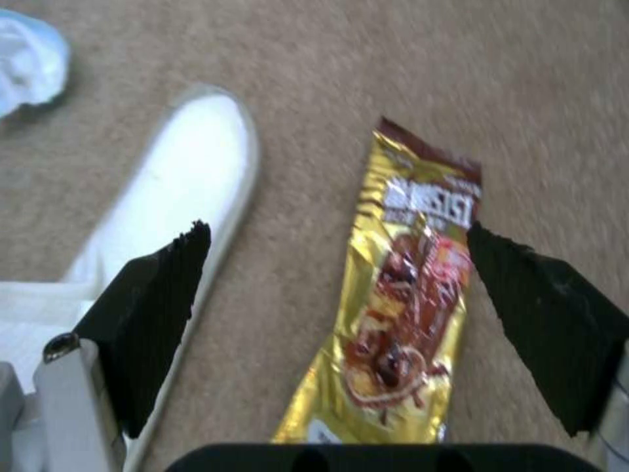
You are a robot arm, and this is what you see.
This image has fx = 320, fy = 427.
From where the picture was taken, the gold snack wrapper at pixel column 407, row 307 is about 17cm away.
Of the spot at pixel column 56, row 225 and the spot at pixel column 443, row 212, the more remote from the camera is the spot at pixel column 56, row 225.
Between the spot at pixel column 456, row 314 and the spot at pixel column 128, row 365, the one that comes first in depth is the spot at pixel column 128, row 365.
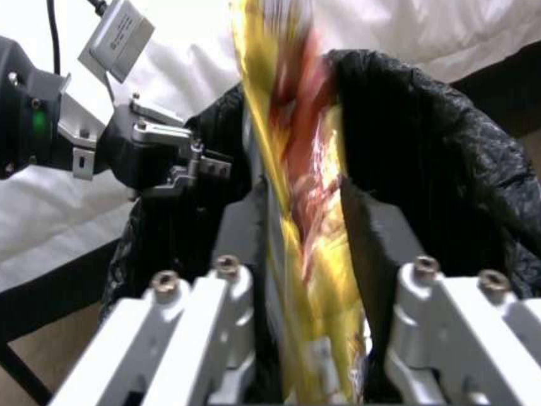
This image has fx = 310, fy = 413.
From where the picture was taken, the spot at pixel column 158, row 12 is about 37cm away.
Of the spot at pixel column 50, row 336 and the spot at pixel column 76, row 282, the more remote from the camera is the spot at pixel column 50, row 336.
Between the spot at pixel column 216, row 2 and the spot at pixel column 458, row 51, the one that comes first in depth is the spot at pixel column 216, row 2.
